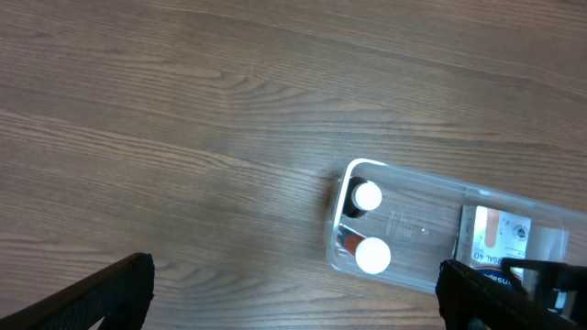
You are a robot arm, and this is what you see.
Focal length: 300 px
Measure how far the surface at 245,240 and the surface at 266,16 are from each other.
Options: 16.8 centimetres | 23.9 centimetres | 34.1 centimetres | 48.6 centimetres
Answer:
34.1 centimetres
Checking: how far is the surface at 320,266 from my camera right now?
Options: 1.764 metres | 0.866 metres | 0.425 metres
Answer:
0.425 metres
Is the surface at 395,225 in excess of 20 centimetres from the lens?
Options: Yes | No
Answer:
Yes
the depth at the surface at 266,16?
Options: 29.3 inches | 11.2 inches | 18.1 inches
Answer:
18.1 inches
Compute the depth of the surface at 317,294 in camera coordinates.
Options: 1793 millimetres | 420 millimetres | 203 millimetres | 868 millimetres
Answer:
420 millimetres
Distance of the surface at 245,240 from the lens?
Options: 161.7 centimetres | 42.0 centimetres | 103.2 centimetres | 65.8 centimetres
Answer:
42.0 centimetres
